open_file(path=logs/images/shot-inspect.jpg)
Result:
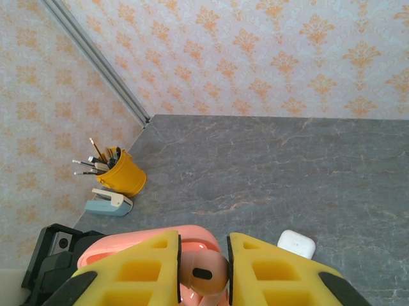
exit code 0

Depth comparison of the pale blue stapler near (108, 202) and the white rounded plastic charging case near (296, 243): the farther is the pale blue stapler.
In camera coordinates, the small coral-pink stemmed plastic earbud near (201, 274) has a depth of 8.5 cm.
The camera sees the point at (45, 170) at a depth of 71.3 cm.
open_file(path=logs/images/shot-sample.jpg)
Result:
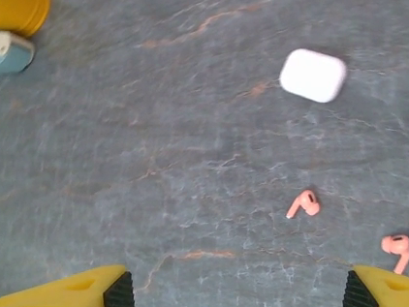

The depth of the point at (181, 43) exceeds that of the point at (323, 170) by 11.1 cm.
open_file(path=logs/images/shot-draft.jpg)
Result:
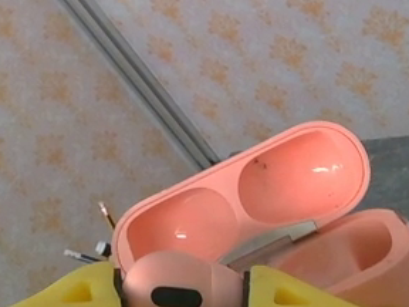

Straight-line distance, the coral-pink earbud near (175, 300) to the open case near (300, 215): 5.2 cm.
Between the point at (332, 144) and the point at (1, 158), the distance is 71.7 cm.
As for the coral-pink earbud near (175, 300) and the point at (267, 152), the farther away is the point at (267, 152).
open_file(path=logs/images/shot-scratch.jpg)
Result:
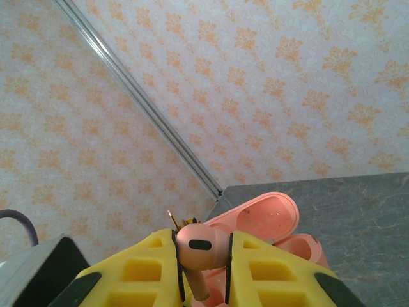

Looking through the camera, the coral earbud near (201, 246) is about 8.2 cm away.
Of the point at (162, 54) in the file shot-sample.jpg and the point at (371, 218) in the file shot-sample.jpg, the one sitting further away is the point at (162, 54) in the file shot-sample.jpg.
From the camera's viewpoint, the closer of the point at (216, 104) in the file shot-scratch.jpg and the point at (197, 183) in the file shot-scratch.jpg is the point at (216, 104) in the file shot-scratch.jpg.
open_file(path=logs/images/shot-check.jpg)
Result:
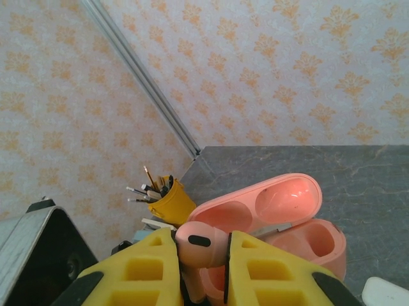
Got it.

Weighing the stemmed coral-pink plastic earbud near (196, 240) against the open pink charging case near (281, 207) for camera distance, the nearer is the stemmed coral-pink plastic earbud.
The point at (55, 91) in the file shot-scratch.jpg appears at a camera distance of 68.6 cm.
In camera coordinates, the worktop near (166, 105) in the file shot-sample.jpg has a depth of 44.2 cm.
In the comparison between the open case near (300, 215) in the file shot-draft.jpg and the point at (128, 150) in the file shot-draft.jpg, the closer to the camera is the open case near (300, 215) in the file shot-draft.jpg.
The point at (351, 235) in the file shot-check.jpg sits 43.5 cm from the camera.
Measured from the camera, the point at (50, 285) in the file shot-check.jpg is 7.1 cm away.
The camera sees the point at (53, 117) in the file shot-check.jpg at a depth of 64.4 cm.
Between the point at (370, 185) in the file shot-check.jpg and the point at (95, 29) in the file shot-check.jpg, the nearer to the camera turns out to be the point at (370, 185) in the file shot-check.jpg.
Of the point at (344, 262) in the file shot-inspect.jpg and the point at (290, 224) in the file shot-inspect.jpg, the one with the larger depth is the point at (290, 224) in the file shot-inspect.jpg.
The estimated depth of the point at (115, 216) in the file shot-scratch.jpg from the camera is 73.7 cm.
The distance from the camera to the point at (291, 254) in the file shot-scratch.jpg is 7.3 cm.
